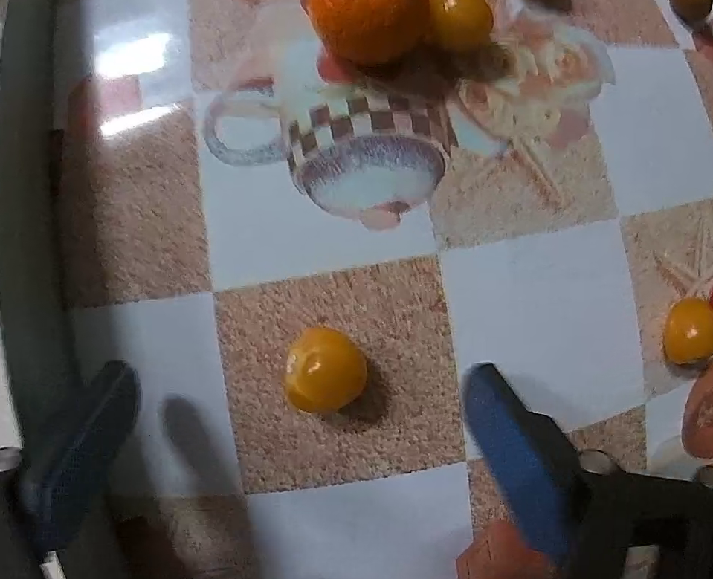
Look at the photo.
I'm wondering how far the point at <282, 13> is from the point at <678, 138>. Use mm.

~155 millimeters

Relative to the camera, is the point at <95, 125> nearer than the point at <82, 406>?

no

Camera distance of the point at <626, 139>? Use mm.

~136 millimeters

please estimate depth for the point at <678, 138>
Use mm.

~137 millimeters

